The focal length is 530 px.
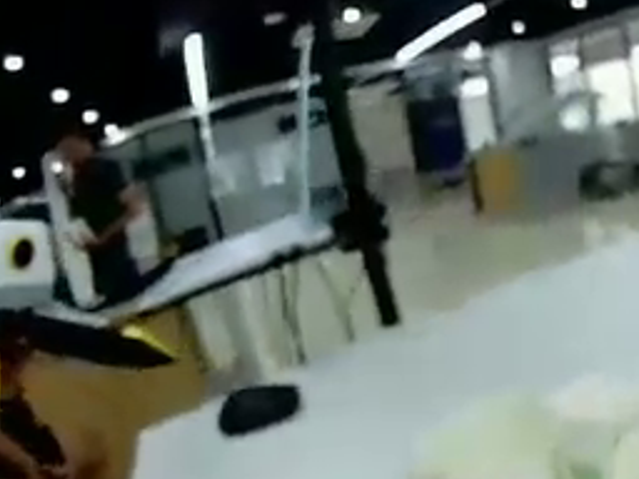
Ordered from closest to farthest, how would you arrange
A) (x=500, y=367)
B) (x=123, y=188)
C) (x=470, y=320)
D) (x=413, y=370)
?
(x=500, y=367) → (x=413, y=370) → (x=470, y=320) → (x=123, y=188)

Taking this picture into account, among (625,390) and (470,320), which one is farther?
(470,320)

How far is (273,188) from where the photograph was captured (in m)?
6.377

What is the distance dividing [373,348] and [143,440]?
1.038 feet

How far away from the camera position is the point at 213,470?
0.473 metres

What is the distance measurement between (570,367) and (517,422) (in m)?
0.231

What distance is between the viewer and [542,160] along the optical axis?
201.12 inches

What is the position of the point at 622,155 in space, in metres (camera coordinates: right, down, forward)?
(3.167, -0.997, 4.994)

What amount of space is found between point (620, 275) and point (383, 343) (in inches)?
13.28

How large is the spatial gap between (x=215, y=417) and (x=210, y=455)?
0.308 ft

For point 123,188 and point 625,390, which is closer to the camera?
point 625,390

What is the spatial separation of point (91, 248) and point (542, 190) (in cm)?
433.6

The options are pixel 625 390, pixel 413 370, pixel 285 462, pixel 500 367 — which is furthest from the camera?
pixel 413 370

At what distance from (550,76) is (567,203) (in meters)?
1.525

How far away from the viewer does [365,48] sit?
5.768 metres

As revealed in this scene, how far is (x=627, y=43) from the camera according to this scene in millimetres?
5010

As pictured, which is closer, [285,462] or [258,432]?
[285,462]

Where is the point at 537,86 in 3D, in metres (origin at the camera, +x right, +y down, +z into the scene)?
(2.317, -1.794, 5.453)

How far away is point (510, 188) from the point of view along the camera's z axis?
520.1 cm

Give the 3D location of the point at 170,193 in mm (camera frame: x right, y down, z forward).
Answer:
(-1870, -591, 6375)

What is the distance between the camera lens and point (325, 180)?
6.121 metres

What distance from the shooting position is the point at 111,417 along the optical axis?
1812 mm

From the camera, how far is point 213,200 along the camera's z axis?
20.633ft
